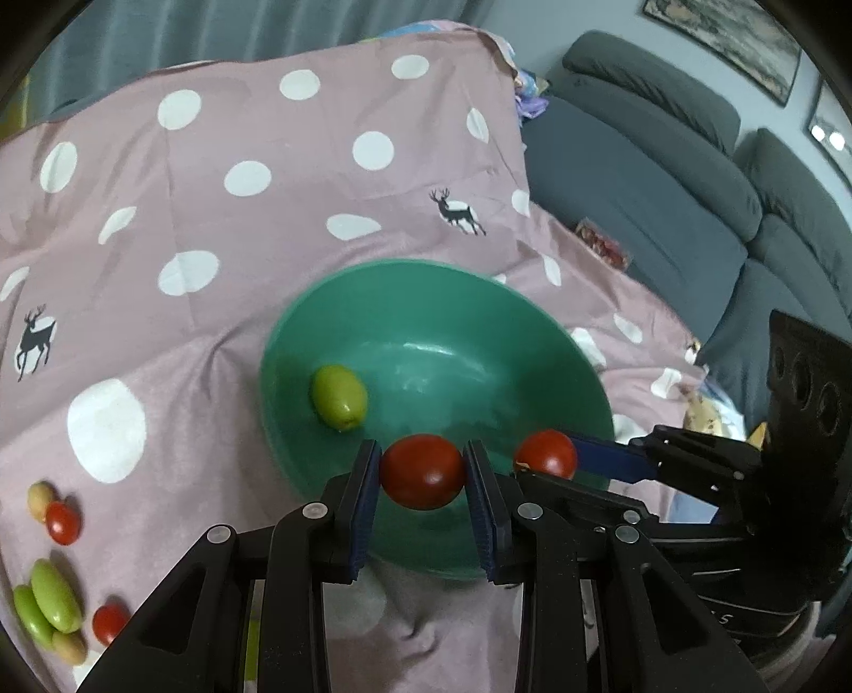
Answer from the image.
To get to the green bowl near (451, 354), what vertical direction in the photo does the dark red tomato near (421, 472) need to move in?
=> Up.
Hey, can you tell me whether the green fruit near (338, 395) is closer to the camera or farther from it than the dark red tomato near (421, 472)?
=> Farther.
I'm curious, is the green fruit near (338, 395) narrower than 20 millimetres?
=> No.
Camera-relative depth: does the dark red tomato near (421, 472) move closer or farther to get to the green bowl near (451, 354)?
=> Farther.
